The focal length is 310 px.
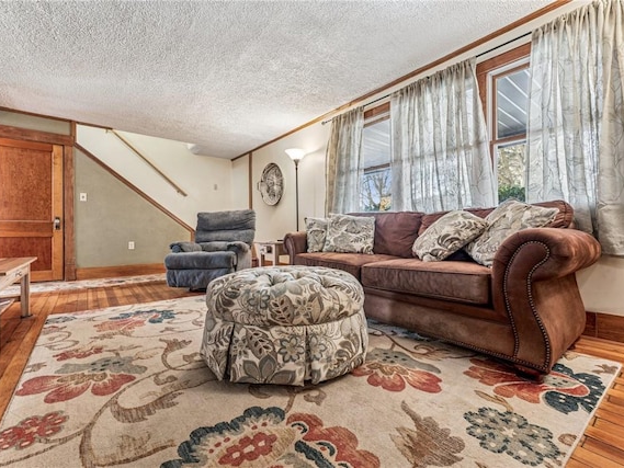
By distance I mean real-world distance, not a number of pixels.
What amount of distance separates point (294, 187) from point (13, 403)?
3.90 m

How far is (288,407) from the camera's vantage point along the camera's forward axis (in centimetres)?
116

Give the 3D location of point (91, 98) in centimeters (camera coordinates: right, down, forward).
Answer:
(-244, -150, 336)

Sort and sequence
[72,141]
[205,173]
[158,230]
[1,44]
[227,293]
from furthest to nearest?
1. [205,173]
2. [158,230]
3. [72,141]
4. [1,44]
5. [227,293]

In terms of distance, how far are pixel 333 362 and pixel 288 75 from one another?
2.68 metres

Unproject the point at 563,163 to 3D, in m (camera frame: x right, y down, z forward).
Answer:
(1.63, -0.46, 2.06)

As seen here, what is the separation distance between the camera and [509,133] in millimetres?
2498

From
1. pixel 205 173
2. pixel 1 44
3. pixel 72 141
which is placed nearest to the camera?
pixel 1 44

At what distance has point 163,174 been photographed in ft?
17.8

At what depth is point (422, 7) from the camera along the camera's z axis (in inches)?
83.9

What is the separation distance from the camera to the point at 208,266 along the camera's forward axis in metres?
3.31

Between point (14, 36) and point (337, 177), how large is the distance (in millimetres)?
3055

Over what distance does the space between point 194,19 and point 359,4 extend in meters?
1.16

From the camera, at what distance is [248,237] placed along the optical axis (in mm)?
3938

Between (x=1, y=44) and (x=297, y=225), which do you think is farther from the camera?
(x=297, y=225)

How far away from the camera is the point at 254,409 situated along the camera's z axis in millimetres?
1140

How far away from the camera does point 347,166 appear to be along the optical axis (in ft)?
12.0

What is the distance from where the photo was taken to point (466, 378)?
1.41m

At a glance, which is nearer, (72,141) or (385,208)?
(385,208)

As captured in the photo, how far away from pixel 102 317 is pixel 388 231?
2447 mm

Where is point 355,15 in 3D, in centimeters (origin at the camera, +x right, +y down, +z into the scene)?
(31, -153, 219)

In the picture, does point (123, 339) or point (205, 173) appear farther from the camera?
point (205, 173)

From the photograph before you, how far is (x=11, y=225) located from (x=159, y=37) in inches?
129
